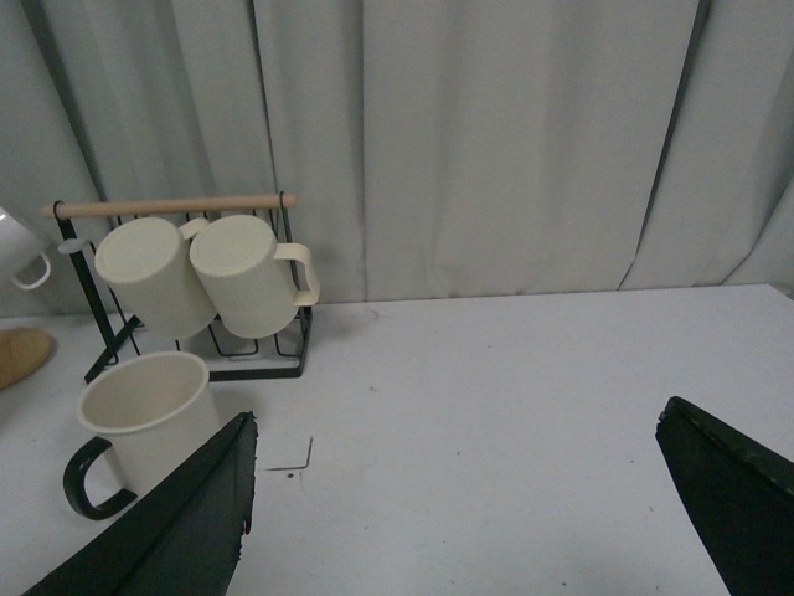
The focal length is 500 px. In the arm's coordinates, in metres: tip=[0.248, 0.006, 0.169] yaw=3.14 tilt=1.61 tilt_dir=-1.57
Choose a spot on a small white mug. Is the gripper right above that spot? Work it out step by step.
Small white mug: pixel (142, 260)
Where the gripper would land: below the image
Offset right in the image ≈ -0.231 m
Offset up in the image ≈ 0.313 m
Image right, in the arm's axes = (cos(yaw), sin(yaw)) = (cos(3.14), sin(3.14)) = (-1.000, 0.002)
Image up, in the arm's axes = (-sin(yaw), cos(yaw)) = (-0.002, -1.000)
Move = offset right × image right + offset up × image up = -0.231 × (-1.000, 0.002) + 0.313 × (-0.002, -1.000) = (0.230, -0.313) m
New position = tip + move = (0.248, 0.006) + (0.230, -0.313) = (0.478, -0.307) m
Distance to move = √(0.230² + (-0.313)²) = 0.388 m
Lined up (within 0.02 m)? 0.388 ≥ 0.02, so no
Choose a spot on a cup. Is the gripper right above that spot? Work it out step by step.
Cup: pixel (147, 409)
Where the gripper would land: below the image
Offset right in the image ≈ -0.230 m
Offset up in the image ≈ 0.254 m
Image right, in the arm's axes = (cos(yaw), sin(yaw)) = (cos(3.14), sin(3.14)) = (-1.000, 0.002)
Image up, in the arm's axes = (-sin(yaw), cos(yaw)) = (-0.002, -1.000)
Move = offset right × image right + offset up × image up = -0.230 × (-1.000, 0.002) + 0.254 × (-0.002, -1.000) = (0.229, -0.254) m
New position = tip + move = (0.248, 0.006) + (0.229, -0.254) = (0.477, -0.248) m
Distance to move = √(0.229² + (-0.254)²) = 0.342 m
Lined up (within 0.02 m)? 0.342 ≥ 0.02, so no
